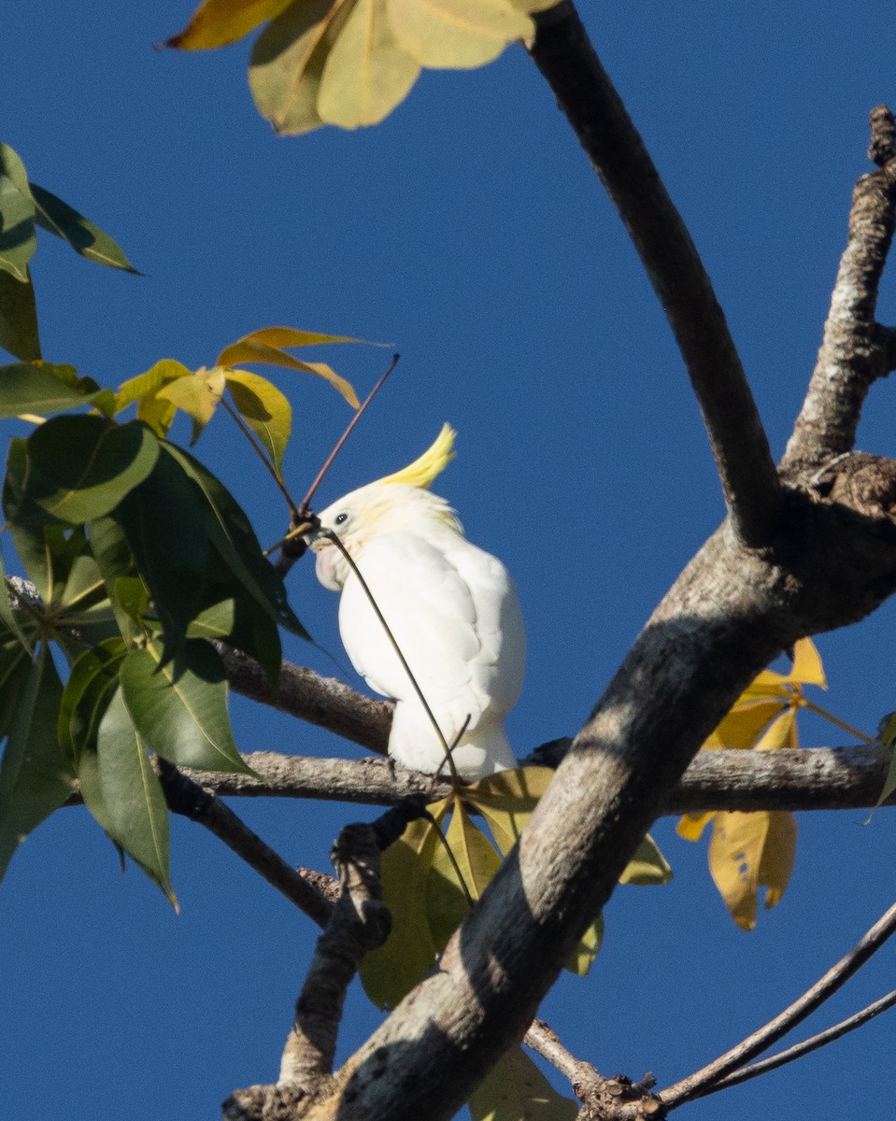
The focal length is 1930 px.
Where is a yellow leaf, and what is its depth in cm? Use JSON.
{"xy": [406, 915], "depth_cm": 149.8}
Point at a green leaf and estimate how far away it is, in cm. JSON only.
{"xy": [133, 794], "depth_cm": 124.7}
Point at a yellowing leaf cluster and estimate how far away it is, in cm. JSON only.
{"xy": [464, 876], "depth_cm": 151.8}
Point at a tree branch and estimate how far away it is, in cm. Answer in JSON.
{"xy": [685, 796], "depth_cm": 169.9}
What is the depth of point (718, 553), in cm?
135.9
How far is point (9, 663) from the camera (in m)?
1.280
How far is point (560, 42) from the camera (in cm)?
109.4
